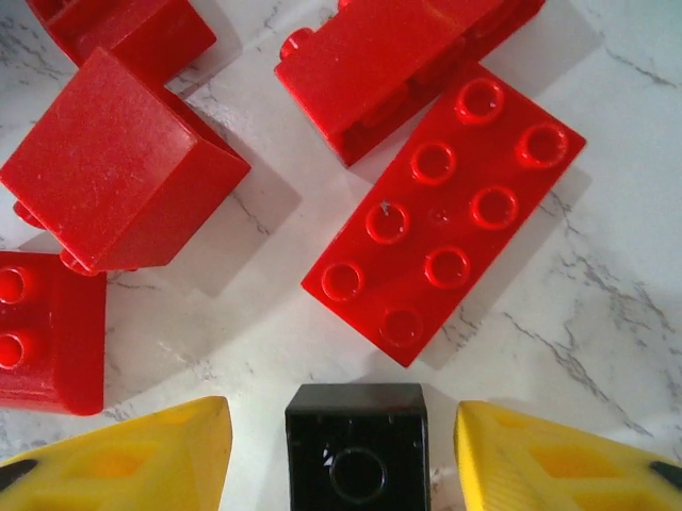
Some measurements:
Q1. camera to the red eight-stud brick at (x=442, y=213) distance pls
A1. Roughly 90 mm.

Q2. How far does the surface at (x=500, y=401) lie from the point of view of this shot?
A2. Roughly 110 mm.

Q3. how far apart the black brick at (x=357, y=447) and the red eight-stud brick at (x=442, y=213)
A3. Roughly 55 mm.

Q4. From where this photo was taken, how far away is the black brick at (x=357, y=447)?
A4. Roughly 93 mm.

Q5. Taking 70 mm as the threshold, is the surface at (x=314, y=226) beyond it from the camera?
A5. Yes.

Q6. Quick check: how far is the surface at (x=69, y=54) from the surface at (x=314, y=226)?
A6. Roughly 72 mm.

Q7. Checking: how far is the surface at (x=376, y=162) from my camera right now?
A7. Roughly 112 mm.

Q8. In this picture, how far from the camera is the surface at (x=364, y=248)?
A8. Roughly 93 mm.

